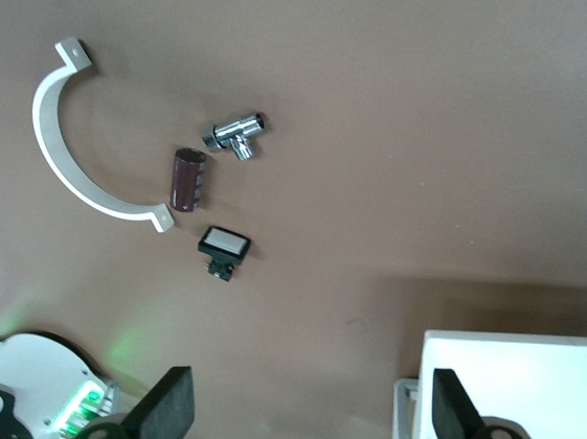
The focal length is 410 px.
What's the planar correction from the current tool axis to the white curved plastic clip? Use a full sentence.
Answer:
The move is 11.1 inches to the left and 4.5 inches up.
Which side would I find the short brown cylinder on relative to my fingers, left or right? Tell me briefly.
Answer:
Left!
Report fingertip-to-chrome metal fitting range. Tell me briefly.
Answer:
It's 11.1 inches.
Tell me whether the jaws would still fall short of the short brown cylinder once pushed 22 inches along their axis.
Answer:
No
Please estimate how far the white curved plastic clip lies ahead of the gripper tips along its pointing axis. Tell me briefly.
Answer:
Approximately 10.9 inches.
